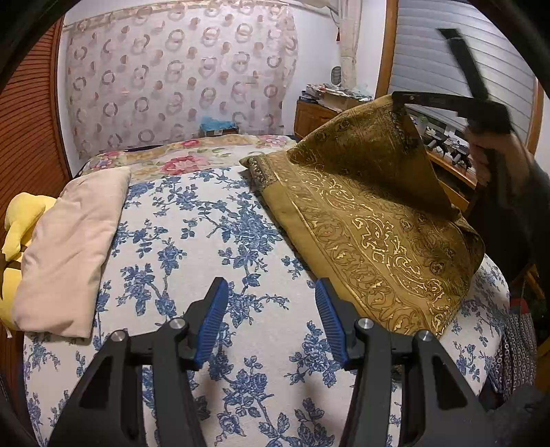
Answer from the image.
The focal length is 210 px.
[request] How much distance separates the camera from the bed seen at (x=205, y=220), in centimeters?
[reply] Roughly 25.1 cm.
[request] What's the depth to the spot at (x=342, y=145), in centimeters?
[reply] Roughly 29.6 cm.
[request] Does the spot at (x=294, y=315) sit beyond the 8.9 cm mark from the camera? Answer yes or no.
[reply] Yes.
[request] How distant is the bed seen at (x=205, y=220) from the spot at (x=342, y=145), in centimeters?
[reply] Roughly 22.7 cm.
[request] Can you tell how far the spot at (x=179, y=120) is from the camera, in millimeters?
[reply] Roughly 1637 mm.
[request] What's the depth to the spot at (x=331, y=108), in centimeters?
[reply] Roughly 160.5 cm.
